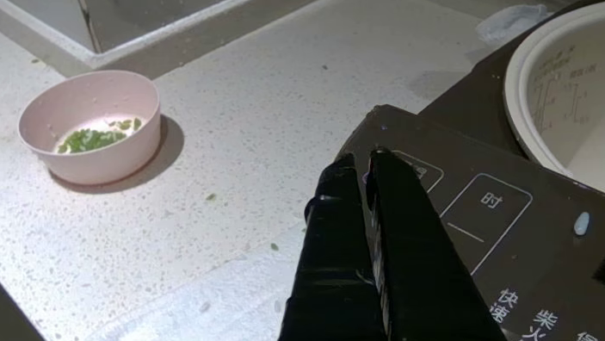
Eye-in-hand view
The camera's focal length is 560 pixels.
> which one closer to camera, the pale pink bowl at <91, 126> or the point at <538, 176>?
the point at <538, 176>
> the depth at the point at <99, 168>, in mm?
458 millimetres
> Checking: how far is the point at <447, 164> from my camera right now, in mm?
177 millimetres
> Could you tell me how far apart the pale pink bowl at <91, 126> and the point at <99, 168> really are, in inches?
3.6 inches
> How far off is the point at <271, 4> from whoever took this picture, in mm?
683 millimetres
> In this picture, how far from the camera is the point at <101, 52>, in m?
0.565 metres
